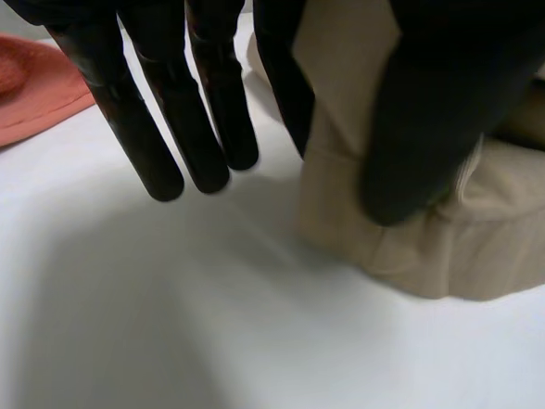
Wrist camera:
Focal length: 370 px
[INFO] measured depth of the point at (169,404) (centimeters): 18.4
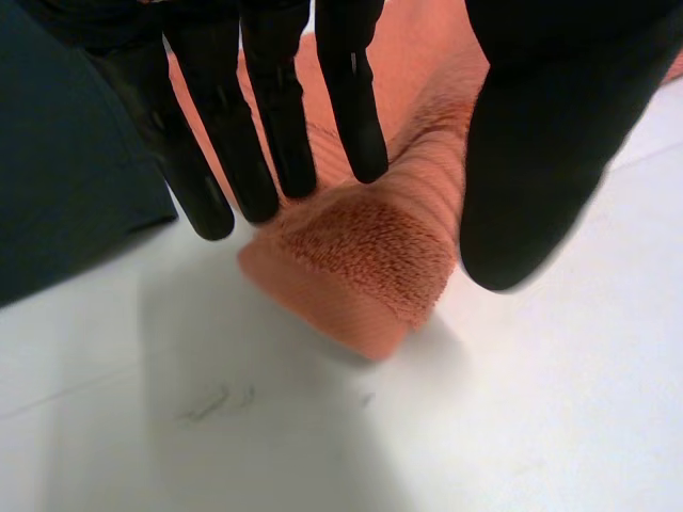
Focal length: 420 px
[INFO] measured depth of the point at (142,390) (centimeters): 14.8
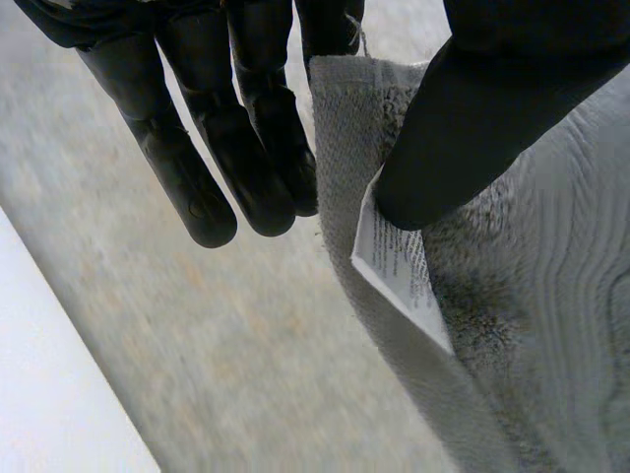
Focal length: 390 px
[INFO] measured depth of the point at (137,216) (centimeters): 72.3
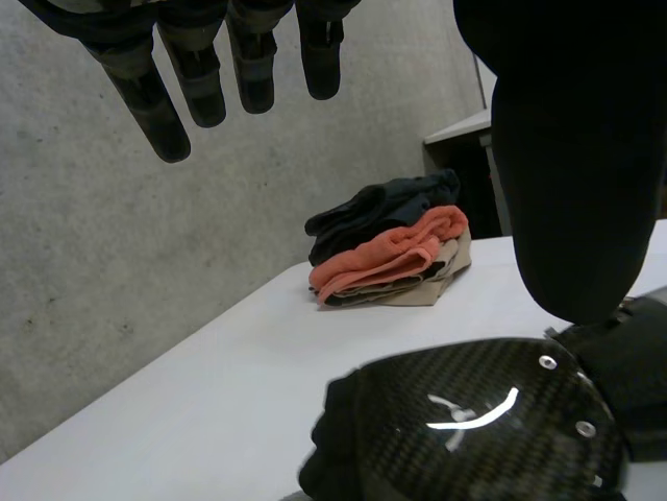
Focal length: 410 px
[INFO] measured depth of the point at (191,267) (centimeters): 79.3
